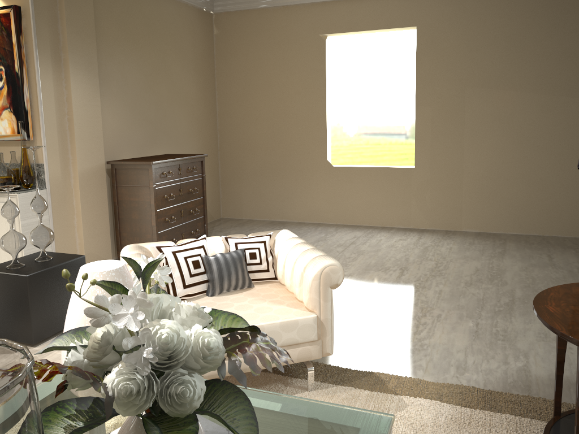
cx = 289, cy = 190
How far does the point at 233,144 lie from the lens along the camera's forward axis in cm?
557

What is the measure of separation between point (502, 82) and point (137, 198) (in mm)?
3340

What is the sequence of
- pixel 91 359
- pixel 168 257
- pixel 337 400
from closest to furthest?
pixel 91 359
pixel 337 400
pixel 168 257

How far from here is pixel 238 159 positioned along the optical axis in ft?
18.3

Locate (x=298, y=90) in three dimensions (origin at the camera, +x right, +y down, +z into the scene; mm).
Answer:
(91, -1044, 5220)

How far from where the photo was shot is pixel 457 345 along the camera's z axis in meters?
2.42

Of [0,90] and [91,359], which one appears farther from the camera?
[0,90]

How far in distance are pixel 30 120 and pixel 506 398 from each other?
322 cm

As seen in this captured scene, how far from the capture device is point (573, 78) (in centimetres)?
432

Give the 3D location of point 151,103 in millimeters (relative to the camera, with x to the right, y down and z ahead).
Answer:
(-1233, -780, 4484)

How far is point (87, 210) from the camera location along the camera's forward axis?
370cm

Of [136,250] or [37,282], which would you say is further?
[37,282]

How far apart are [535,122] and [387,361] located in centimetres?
313

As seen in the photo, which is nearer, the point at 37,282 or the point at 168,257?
the point at 168,257

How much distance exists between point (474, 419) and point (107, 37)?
360 centimetres

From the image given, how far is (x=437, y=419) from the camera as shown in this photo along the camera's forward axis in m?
1.82

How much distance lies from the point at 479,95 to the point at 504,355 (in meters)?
2.92

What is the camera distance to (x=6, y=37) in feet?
10.9

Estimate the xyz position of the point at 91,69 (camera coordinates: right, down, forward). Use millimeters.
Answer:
(-1465, -890, 3700)

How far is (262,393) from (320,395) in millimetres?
5980

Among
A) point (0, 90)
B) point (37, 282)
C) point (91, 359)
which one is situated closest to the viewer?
point (91, 359)

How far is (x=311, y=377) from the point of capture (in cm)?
201

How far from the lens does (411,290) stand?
3.20 m
